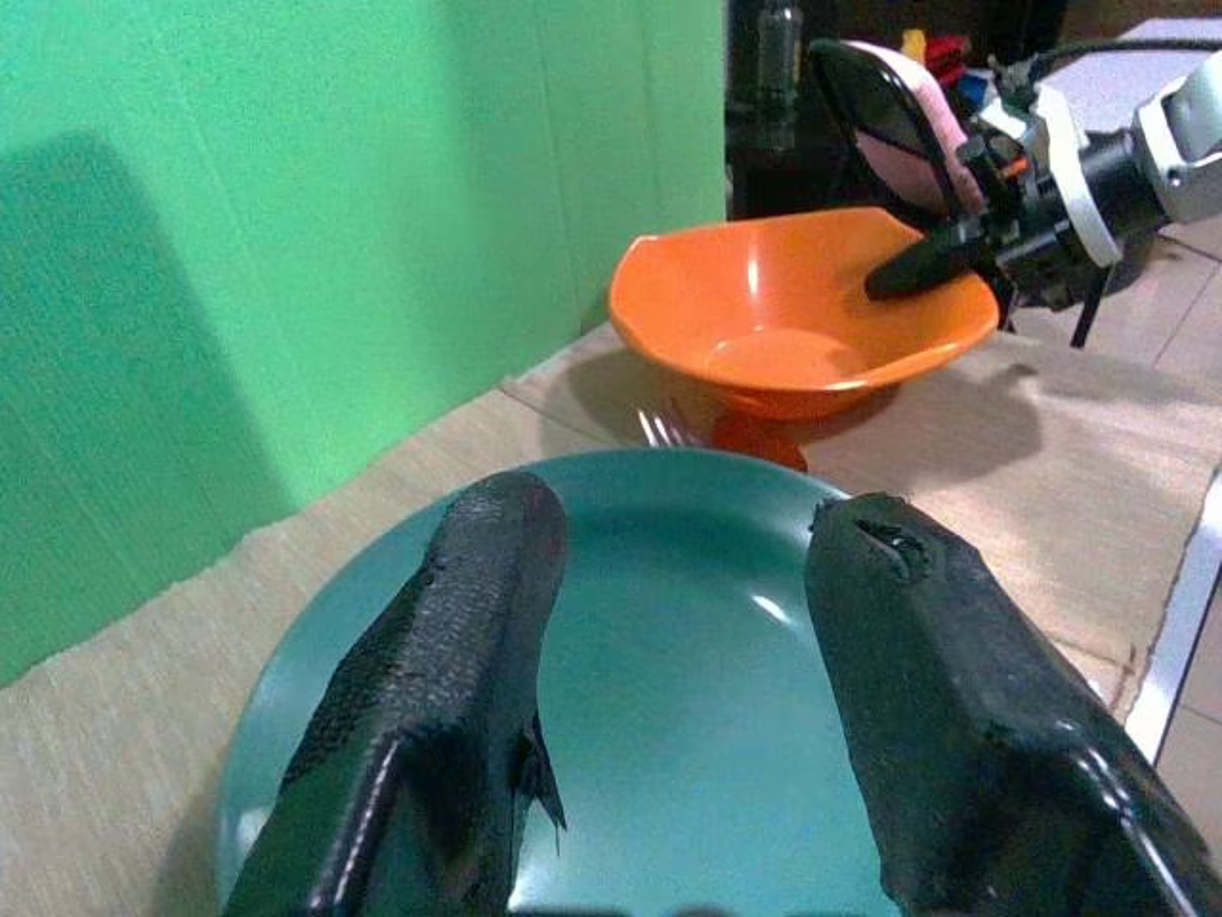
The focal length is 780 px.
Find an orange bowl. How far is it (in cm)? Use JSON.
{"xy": [753, 306], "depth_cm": 47.2}
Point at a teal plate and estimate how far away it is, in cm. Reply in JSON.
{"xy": [690, 717], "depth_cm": 25.8}
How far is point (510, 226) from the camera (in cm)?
41.9
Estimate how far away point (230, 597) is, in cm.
33.6
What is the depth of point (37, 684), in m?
0.310
